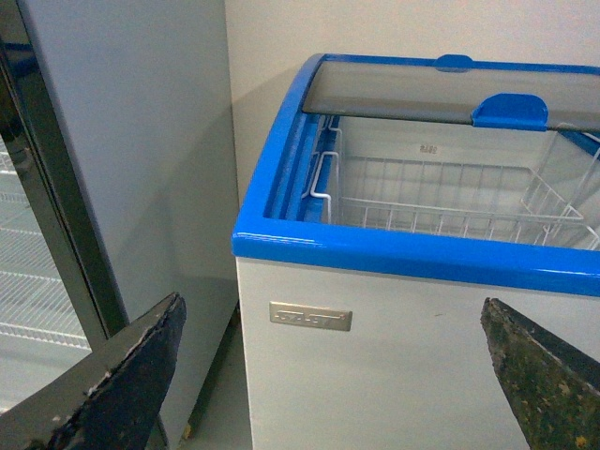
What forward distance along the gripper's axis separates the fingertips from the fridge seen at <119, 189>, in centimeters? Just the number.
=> 35.3
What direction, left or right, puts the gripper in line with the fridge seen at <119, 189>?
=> left
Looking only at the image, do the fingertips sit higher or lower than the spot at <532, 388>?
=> higher
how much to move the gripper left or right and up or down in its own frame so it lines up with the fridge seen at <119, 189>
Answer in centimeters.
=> left 23.4, down 12.0
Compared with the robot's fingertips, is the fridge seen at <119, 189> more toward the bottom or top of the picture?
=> top
